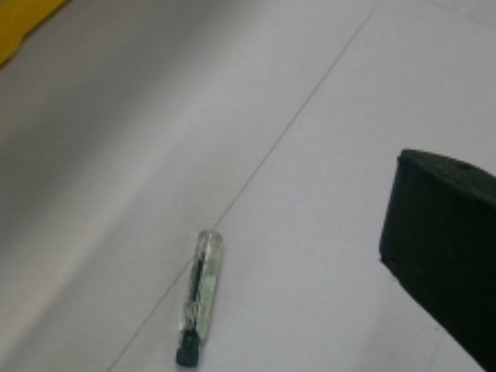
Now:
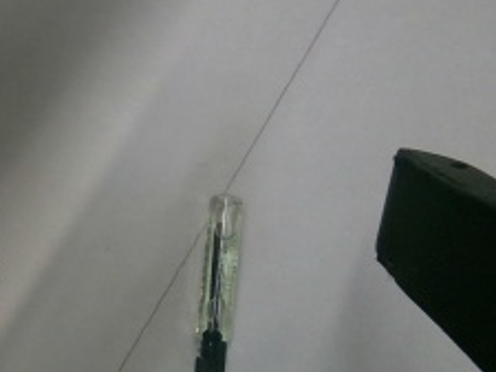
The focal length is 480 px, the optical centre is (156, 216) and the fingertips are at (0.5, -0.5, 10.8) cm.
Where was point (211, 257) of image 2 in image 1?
[195, 276]
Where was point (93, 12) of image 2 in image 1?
[125, 94]
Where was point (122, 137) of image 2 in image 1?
[137, 187]
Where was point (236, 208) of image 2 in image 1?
[218, 241]
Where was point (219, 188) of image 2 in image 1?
[208, 226]
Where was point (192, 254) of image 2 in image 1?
[183, 274]
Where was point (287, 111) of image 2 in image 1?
[266, 173]
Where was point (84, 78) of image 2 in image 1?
[113, 142]
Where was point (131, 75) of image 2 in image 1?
[148, 142]
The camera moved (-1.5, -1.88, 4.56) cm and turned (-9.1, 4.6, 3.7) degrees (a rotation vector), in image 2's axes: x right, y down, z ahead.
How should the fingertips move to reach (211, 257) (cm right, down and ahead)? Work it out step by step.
Match in image 1: (195, 276)
Lens distortion: small
With the camera's turn undone = (195, 276) rotated by (9.1, -4.6, -3.7) degrees = (157, 198)
Disparity in y = 198 - 257 = -59 px
Pixels from centre = 198 - 216 = -18 px
Depth = (focal length × move down - pixels from centre × move ahead) / disparity = (480 × (-1.88) - (-18) × 4.56) / (-59) = (-902.4 - (-82.08)) / (-59) = -820.32 / (-59) = 13.9 cm
Right of the camera = (x - centre x) × depth / focal length = (211 - 156) × 13.9 / 480 = 1.6 cm
Down from the camera = (y - centre y) × depth / focal length = (257 - 216) × 13.9 / 480 = 1.2 cm
Offset = (right, down, depth) - fingertips = (1.6, 1.2, 13.9) - (0.5, -0.5, 10.8) = (1.1, 1.7, 3.1) cm
Would the fingertips close on that exact spot? no
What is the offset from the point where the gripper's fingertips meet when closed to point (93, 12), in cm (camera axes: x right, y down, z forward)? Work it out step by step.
Match in image 1: (125, 94)
Lens distortion: small
With the camera's turn undone = (125, 94) rotated by (9.1, -4.6, -3.7) degrees = (72, 11)
Disparity in x = 72 - 93 = -21 px
Pixels from centre = 72 - 156 = -84 px
Depth = (focal length × move right - pixels from centre × move ahead) / disparity = (480 × (-1.5) - (-84) × 4.56) / (-21) = (-720 - (-383.04)) / (-21) = -336.96 / (-21) = 16.0 cm
Right of the camera = (x - centre x) × depth / focal length = (93 - 156) × 16.0 / 480 = -2.1 cm
Down from the camera = (y - centre y) × depth / focal length = (12 - 216) × 16.0 / 480 = -6.8 cm
Offset = (right, down, depth) - fingertips = (-2.1, -6.8, 16.0) - (0.5, -0.5, 10.8) = (-2.6, -6.3, 5.2) cm
Would the fingertips close on that exact spot? no
